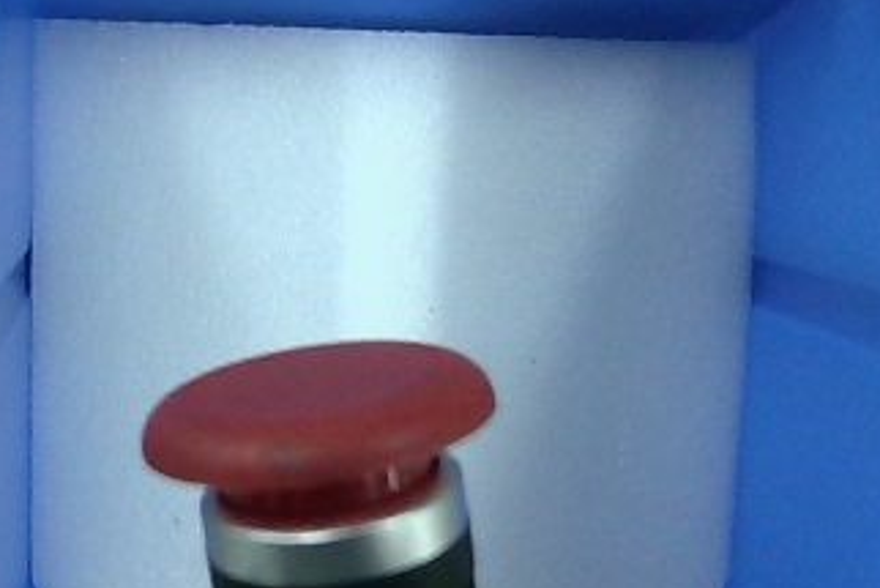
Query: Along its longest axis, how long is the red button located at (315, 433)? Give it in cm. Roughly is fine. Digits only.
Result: 4
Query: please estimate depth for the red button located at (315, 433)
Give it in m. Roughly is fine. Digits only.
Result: 0.14
